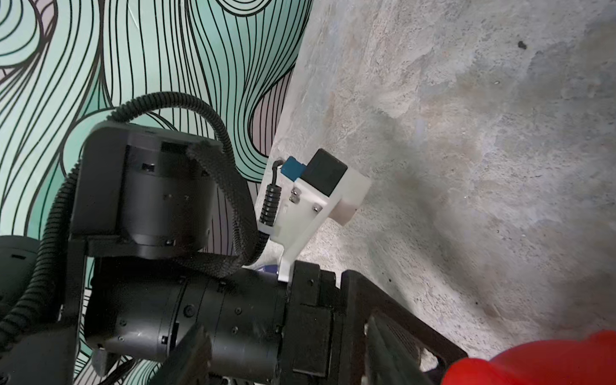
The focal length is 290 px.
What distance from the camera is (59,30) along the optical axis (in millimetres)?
287

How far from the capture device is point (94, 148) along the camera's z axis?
0.122 m

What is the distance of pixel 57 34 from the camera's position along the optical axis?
28.8 centimetres

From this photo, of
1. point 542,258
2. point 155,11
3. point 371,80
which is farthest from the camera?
point 155,11

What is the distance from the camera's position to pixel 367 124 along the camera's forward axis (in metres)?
0.272

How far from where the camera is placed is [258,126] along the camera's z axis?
1.509 feet

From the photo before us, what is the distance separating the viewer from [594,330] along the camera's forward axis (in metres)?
0.153

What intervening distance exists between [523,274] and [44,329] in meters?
0.238

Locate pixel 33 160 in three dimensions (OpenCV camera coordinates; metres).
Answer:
(-0.339, -0.036, 0.321)

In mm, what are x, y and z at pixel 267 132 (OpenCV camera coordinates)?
(-69, -94, 472)

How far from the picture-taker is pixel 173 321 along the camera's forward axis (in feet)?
0.469

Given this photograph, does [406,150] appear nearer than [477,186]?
No

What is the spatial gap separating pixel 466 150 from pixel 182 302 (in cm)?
19.6

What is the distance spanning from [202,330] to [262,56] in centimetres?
40.7

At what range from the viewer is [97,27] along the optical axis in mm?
304

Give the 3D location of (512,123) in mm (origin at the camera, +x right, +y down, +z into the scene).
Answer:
(122, -40, 185)

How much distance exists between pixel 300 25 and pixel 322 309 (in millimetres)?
412

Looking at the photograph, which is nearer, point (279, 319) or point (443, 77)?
point (279, 319)

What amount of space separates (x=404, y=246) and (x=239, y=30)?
0.344m

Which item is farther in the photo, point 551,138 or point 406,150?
point 406,150

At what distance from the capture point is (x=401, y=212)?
0.774 ft

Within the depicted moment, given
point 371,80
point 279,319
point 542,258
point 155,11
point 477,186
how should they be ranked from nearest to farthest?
point 279,319, point 542,258, point 477,186, point 371,80, point 155,11

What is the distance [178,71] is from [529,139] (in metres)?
0.381
